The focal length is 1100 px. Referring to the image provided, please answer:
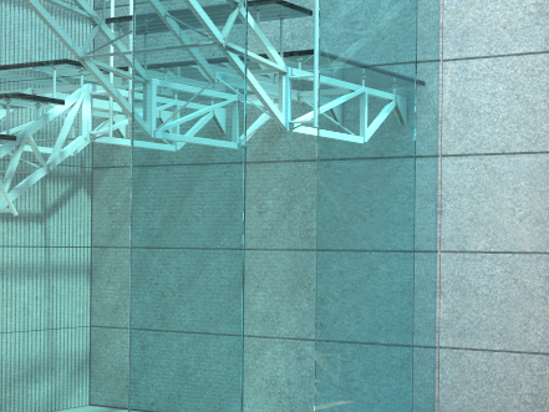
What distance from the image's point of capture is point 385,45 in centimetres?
371

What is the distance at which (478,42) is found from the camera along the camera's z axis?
179 inches

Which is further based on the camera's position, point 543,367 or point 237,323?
point 543,367

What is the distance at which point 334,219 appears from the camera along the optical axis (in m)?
3.80

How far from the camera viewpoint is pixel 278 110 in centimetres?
365

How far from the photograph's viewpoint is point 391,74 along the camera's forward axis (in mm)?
3687

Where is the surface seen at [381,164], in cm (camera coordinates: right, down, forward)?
(36, -14, 370)

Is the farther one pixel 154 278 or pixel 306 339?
pixel 306 339

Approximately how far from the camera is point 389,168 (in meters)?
3.68

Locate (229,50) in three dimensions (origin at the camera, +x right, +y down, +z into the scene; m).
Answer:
(-0.11, -0.40, 2.89)

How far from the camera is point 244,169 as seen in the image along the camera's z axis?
112 inches

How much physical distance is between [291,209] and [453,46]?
4.34 feet

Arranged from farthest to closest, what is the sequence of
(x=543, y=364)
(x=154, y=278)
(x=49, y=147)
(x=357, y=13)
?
1. (x=543, y=364)
2. (x=357, y=13)
3. (x=154, y=278)
4. (x=49, y=147)

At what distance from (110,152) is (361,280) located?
1101 millimetres

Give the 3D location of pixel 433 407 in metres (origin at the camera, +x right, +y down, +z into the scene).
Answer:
(0.67, 0.85, 4.57)

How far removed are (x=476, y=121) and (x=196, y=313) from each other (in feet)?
6.63

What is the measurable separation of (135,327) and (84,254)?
27 centimetres

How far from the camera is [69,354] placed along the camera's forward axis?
9.40 feet

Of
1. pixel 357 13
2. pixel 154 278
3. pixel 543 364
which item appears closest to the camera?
pixel 154 278

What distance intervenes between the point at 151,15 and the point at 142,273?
2.29 feet

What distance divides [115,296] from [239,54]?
2.40ft

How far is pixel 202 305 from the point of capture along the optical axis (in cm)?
291

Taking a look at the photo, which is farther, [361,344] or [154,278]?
[361,344]
